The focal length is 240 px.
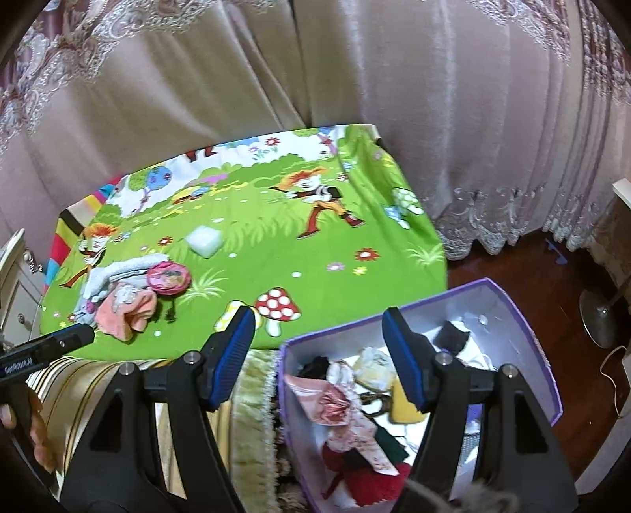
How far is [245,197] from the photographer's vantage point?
52.9cm

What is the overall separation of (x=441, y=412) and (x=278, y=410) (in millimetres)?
203

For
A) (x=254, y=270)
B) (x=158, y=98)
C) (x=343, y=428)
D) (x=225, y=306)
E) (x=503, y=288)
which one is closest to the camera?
(x=343, y=428)

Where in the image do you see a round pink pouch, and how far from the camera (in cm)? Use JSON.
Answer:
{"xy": [169, 277], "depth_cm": 31.7}

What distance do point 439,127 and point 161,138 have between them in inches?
33.41

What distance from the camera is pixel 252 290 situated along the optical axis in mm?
330

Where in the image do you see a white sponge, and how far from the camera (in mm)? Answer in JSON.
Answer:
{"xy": [203, 241], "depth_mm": 382}

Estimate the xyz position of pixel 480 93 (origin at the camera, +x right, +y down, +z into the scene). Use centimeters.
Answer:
(48.5, -45.5, 49.9)

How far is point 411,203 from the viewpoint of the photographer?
39.0cm

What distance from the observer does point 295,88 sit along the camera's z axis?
1.925 feet

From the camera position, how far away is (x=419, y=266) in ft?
1.078

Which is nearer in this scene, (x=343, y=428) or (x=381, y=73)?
(x=343, y=428)

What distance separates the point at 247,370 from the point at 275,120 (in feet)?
2.206

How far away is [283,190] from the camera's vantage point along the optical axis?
52.9cm

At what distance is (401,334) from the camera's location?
0.308 feet

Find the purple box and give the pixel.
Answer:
(525, 328)

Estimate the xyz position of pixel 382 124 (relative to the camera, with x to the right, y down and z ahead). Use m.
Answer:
(0.187, -0.354, 0.630)

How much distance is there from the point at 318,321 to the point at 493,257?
4.025ft

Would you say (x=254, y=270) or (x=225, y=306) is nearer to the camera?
(x=225, y=306)

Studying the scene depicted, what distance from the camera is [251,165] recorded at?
65.9 cm
